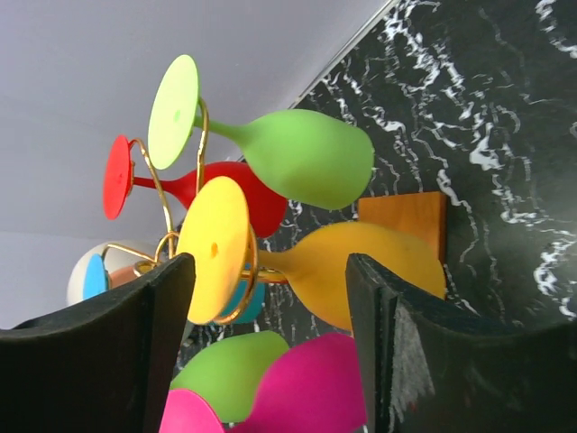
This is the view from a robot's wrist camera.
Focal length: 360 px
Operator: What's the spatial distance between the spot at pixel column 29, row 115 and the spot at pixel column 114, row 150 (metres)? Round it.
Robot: about 0.42 metres
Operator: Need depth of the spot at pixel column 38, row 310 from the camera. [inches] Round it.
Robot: about 32 inches
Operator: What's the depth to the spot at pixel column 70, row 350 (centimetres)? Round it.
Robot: about 6 centimetres
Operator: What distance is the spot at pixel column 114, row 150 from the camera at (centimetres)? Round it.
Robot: about 32 centimetres
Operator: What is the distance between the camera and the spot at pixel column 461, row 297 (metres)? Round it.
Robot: about 0.41 metres
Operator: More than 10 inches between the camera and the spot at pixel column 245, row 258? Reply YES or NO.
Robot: NO
